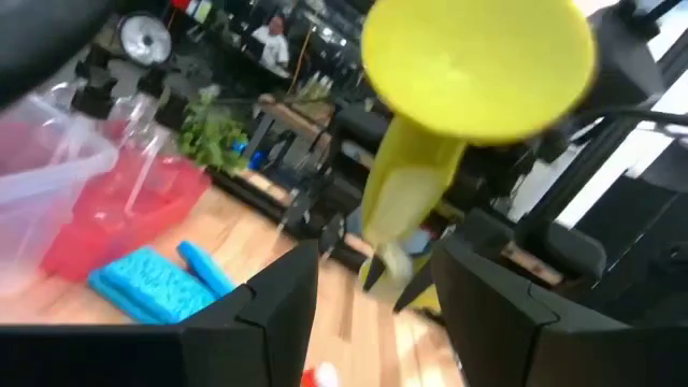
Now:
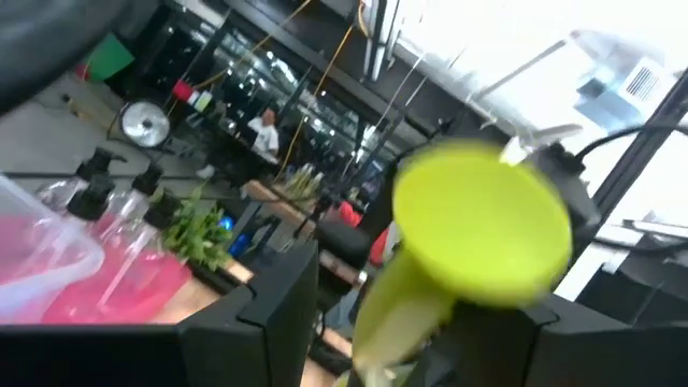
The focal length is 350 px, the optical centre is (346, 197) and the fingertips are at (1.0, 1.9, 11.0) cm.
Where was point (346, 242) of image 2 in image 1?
[370, 125]
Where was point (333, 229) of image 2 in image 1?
[355, 113]
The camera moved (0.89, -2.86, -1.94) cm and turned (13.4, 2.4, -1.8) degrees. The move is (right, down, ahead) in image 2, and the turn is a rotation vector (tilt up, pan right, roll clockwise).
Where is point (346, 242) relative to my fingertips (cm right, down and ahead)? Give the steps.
Same point in image 1: (370, 125)
Lens distortion: small
With the camera's turn undone = (370, 125) rotated by (-13.4, -2.4, 1.8) degrees = (356, 208)
Parallax in y = 208 − 242 = -34 px
Pixels from centre = 208 − 197 = 11 px
Depth = (focal length × move down − pixels from centre × move ahead) / parallax = (350 × (-2.86) − 11 × (-1.94)) / (-34) = (-1001 − (-21.34)) / (-34) = -979.66 / (-34) = 28.8 cm
Right of the camera = (x − centre x) × depth / focal length = (346 − 346) × 28.8 / 350 = 0.0 cm
Down from the camera = (y − centre y) × depth / focal length = (242 − 197) × 28.8 / 350 = 3.7 cm
Offset = (right, down, depth) − fingertips = (0.0, 3.7, 28.8) − (1.0, 1.9, 11.0) = (-1.0, 1.8, 17.8) cm
Between the fingers? no
